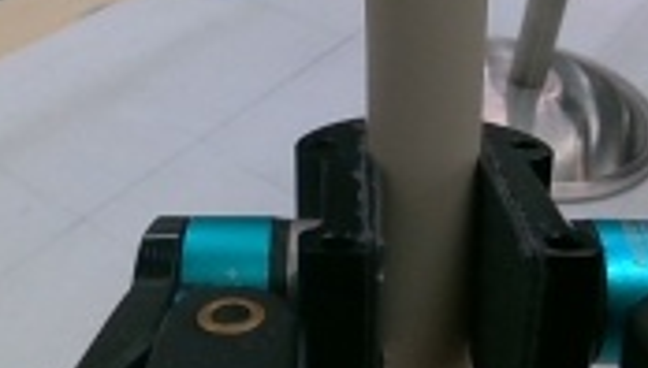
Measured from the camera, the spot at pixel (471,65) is 8.7 cm away.
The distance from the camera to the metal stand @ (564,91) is 42.6 cm.
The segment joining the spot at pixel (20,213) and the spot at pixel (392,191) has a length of 28.8 cm.
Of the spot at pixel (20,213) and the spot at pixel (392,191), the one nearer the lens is the spot at pixel (392,191).
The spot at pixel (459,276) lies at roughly 9.6 cm from the camera.
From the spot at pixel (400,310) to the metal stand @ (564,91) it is 35.8 cm.
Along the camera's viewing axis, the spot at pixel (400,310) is 9.5 cm out.
